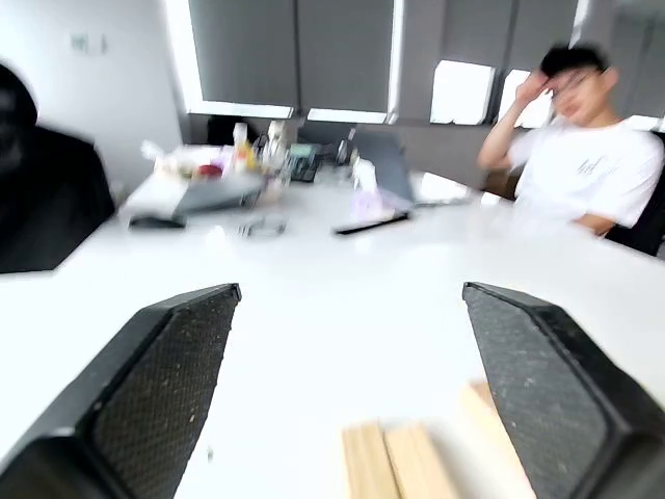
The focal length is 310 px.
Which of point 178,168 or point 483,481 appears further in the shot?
point 178,168

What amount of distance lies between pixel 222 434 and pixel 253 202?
0.728m

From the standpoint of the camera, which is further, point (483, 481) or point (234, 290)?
point (483, 481)

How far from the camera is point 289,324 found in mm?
407

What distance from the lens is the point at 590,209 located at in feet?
3.299

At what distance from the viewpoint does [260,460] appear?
245 mm

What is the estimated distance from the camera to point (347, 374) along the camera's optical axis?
33.6 cm

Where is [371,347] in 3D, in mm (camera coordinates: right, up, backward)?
(34, -93, -377)

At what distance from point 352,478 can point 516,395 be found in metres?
0.190

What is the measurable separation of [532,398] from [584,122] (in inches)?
49.30

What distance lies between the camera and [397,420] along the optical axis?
287 millimetres

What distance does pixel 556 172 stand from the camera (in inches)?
42.24

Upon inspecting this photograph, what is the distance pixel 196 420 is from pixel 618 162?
1.261 metres

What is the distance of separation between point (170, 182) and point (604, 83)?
1.386m

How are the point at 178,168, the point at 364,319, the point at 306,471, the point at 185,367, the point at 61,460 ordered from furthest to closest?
1. the point at 178,168
2. the point at 364,319
3. the point at 306,471
4. the point at 185,367
5. the point at 61,460

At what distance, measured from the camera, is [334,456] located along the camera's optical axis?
0.821 ft

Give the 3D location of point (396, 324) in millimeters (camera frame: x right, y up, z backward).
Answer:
(71, -73, -421)

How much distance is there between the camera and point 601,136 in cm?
96.1

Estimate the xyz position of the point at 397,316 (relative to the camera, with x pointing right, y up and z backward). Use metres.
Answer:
(0.075, -0.064, -0.436)

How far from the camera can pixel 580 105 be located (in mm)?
947

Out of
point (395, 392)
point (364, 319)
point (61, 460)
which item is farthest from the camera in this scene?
point (364, 319)

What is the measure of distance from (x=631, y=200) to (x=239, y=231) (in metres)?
1.109

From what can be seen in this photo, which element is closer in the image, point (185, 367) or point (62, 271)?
point (185, 367)
